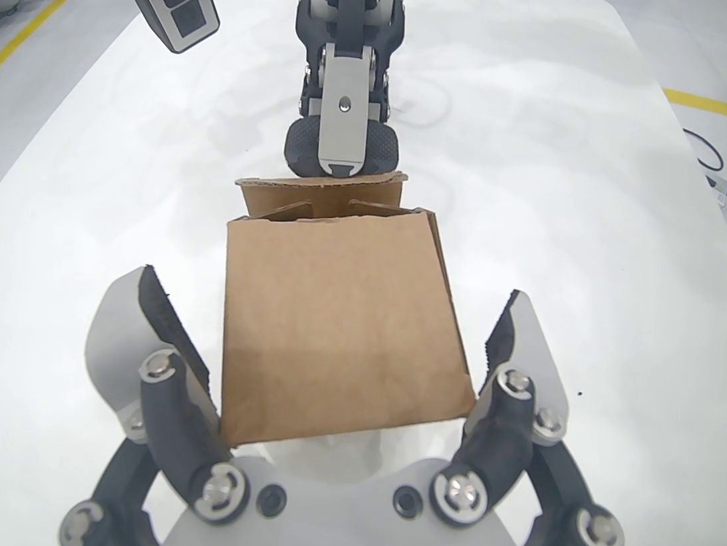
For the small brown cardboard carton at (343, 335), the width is 8.0 cm.
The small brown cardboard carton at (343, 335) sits 10.6 cm from the camera.
